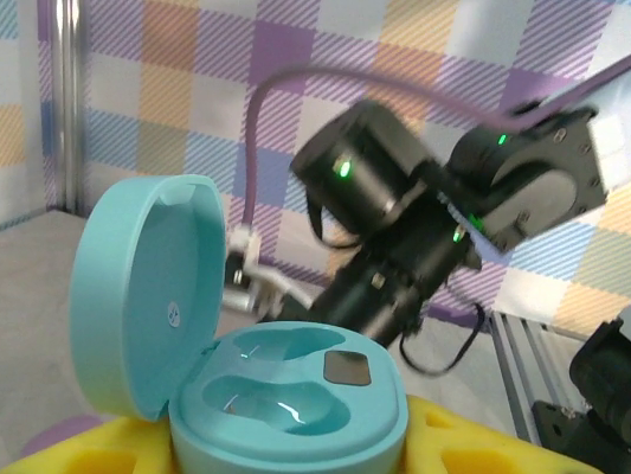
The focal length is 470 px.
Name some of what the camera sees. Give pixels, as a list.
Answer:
- case (290, 431)

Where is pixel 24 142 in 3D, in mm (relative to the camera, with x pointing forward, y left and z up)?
(690, 449, 146)

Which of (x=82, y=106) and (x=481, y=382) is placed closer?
(x=481, y=382)

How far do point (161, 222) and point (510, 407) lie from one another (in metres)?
0.54

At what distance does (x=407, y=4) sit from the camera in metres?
0.62

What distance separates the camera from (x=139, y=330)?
7.0 centimetres

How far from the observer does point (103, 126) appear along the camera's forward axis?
2.494ft

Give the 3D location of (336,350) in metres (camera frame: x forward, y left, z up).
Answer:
(0.091, -0.004, -0.022)

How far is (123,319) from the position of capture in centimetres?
5.7

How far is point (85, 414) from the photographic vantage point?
37.1 cm

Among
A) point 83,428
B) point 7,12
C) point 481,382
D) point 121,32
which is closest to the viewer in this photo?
point 83,428

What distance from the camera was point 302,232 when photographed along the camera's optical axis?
0.75m

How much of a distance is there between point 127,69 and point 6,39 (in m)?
0.17

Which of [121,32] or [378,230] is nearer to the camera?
[378,230]

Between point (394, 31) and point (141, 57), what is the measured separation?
0.38 meters

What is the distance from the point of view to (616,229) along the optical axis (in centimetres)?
65.9

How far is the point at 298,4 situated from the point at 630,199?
0.52 metres

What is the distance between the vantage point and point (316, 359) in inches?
3.36
